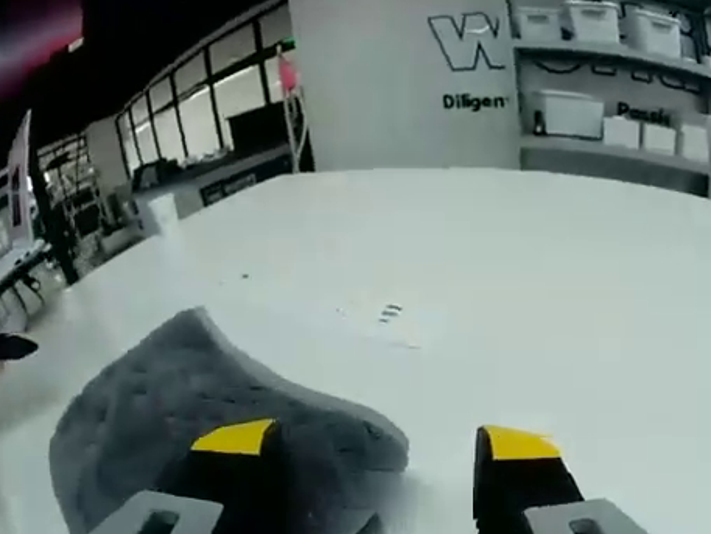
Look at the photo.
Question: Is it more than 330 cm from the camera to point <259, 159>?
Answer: no

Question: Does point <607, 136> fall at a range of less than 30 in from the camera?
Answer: no

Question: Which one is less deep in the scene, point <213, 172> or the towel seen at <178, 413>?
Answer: the towel seen at <178, 413>

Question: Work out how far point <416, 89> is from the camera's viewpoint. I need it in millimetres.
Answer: 2215 mm

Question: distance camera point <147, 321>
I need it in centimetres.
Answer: 33.3 cm

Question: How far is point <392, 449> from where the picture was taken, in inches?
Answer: 5.0 in

